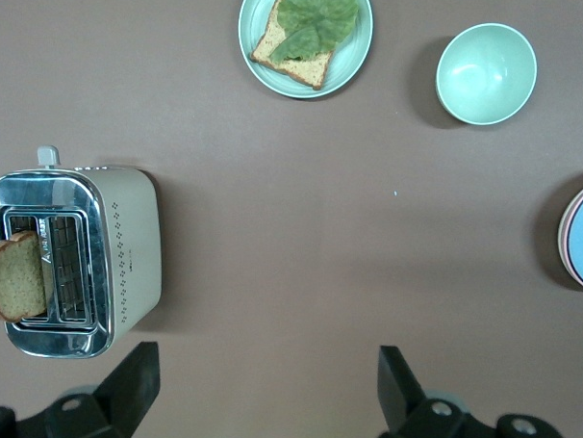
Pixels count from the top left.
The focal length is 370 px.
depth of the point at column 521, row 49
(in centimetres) I'd estimate 51.5 centimetres.
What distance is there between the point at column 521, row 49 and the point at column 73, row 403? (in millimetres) My estimate is 629 millimetres.
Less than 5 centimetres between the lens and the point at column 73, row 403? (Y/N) N
